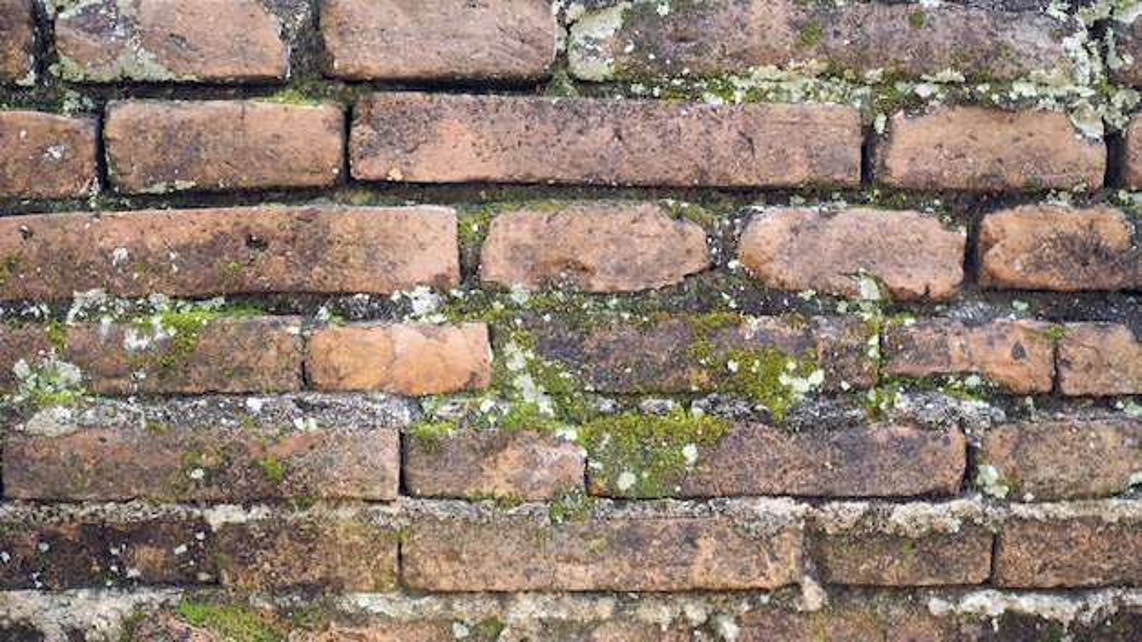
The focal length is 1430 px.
Operator: Quick question, how long is the wide brick @ (601, 141)? Report lengths in metres.
Robot: It comes to about 0.260 m.
Operator: depth of the wide brick @ (601, 141)
Report lengths in metres.
Robot: The depth is 0.730 m.
